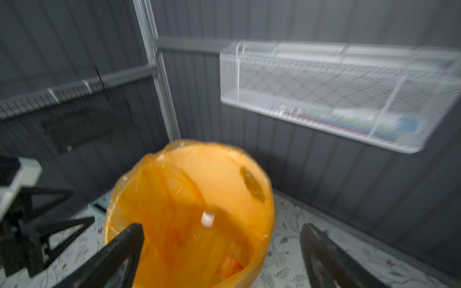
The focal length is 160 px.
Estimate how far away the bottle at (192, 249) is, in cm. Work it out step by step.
Physical span ≈ 7.9 cm
Edges: (181, 246), (209, 254)
Apparent span = √((209 − 181)² + (254 − 246)²) = 29 px
Distance = focal length × physical span / apparent span = 160 × 7.9 / 29 = 43.6 cm
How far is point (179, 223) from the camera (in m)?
0.429
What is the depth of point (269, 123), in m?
0.536
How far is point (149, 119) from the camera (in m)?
0.775
